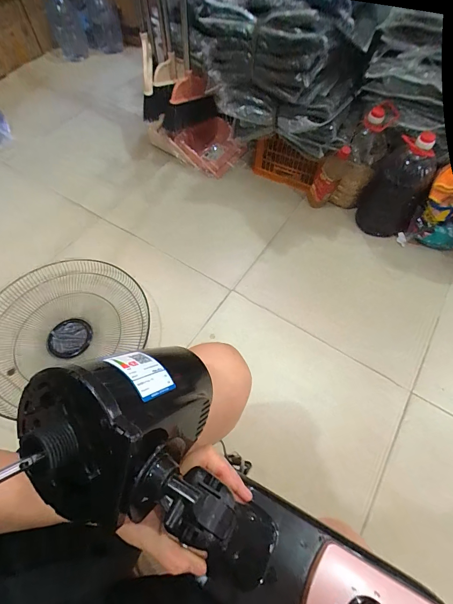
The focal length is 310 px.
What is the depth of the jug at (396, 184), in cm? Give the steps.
Edges: (432, 132), (370, 235)
Actual span ≈ 40.1 cm
Span in pixels = √((432 - 370)² + (235 - 132)²) = 120 px
Distance from the camera = focal length · actual span / span in pixels = 310 · 40.1 / 120 = 103.6 cm
